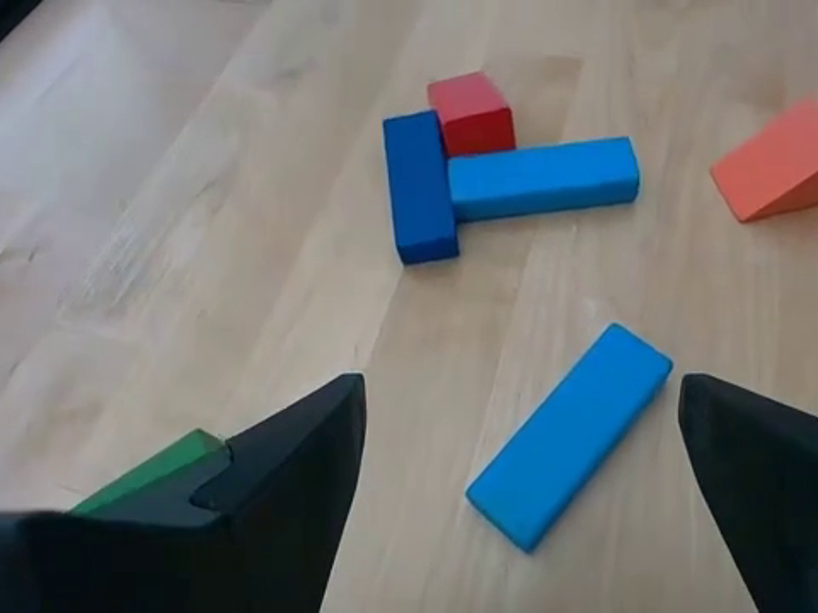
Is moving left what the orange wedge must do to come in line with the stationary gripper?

yes

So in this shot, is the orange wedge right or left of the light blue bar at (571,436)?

right

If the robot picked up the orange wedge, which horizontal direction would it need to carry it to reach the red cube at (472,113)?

left

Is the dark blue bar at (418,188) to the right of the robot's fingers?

no

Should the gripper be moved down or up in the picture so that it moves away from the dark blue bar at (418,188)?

down

